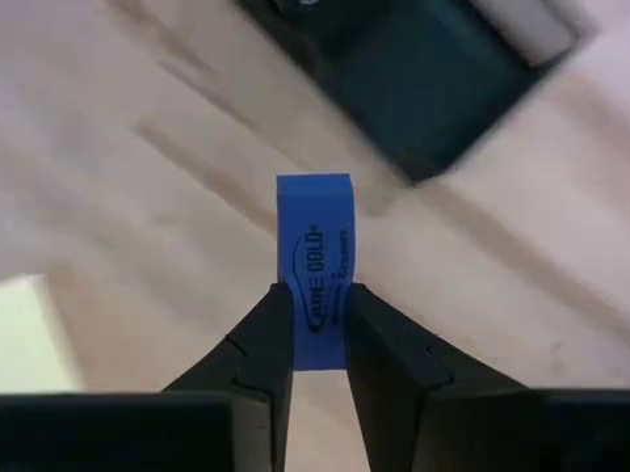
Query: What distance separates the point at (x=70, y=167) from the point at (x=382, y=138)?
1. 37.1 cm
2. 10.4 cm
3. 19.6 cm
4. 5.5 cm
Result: 3
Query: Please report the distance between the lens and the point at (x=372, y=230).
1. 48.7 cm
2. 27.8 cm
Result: 2
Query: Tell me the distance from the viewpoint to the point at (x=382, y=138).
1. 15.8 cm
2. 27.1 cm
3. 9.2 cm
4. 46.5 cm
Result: 2
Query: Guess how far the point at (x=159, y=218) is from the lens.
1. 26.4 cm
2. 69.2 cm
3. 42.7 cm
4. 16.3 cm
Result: 1
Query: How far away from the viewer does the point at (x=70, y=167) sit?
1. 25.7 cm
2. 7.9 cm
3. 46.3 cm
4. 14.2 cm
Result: 1
